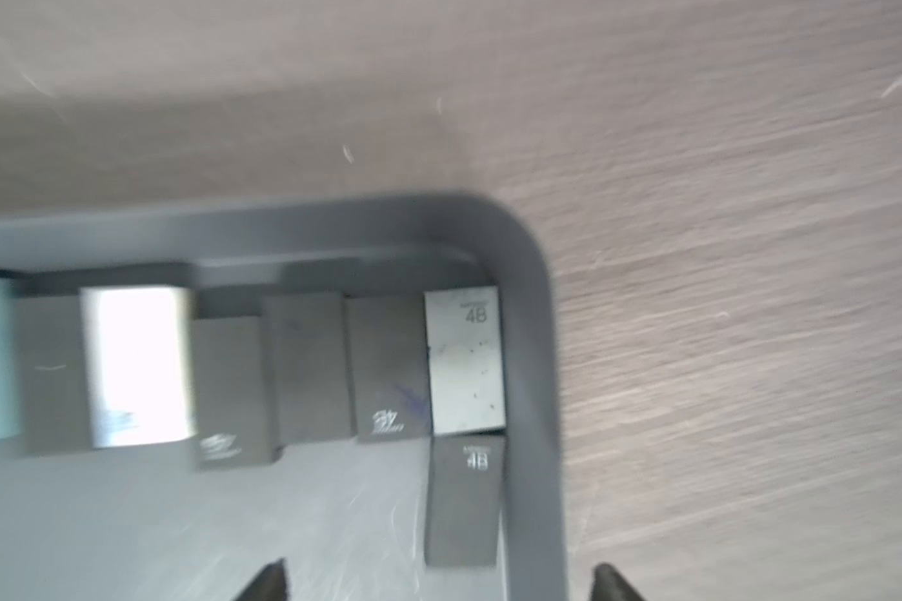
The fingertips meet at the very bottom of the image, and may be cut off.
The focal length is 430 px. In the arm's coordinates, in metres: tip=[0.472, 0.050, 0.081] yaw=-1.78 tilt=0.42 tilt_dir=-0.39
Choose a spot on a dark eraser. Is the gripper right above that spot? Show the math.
Dark eraser: at (461, 504)
Spot straight below the gripper: (439, 481)
Gap right in the picture: about 0.008 m
Gap up in the picture: about -0.008 m
Picture right, in the arm's axes = (cos(yaw), sin(yaw)) = (cos(-1.78), sin(-1.78)) = (-0.208, -0.978)
Picture up, in the arm's axes = (-sin(yaw), cos(yaw)) = (0.978, -0.208)
Move = gap right * picture right + gap up * picture up = 0.008 * (-0.208, -0.978) + (-0.008) * (0.978, -0.208) = (-0.009, -0.006) m
New position = tip + move = (0.472, 0.050) + (-0.009, -0.006) = (0.463, 0.044) m
Distance to move = sqrt((-0.009)^2 + (-0.006)^2) = 0.011 m
Lined up (within 0.02 m)? 0.011 < 0.02, so yes
